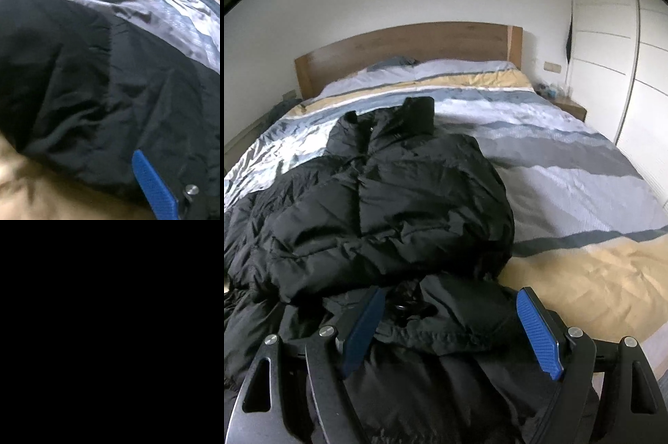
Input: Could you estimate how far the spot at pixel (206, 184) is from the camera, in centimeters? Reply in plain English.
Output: The picture puts the spot at pixel (206, 184) at a depth of 15 centimeters.
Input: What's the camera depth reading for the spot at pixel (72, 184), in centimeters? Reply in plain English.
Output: Looking through the camera, the spot at pixel (72, 184) is about 14 centimeters away.
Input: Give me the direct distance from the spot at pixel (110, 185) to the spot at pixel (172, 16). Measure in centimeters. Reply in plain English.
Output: A straight line from the spot at pixel (110, 185) to the spot at pixel (172, 16) would be 33 centimeters long.
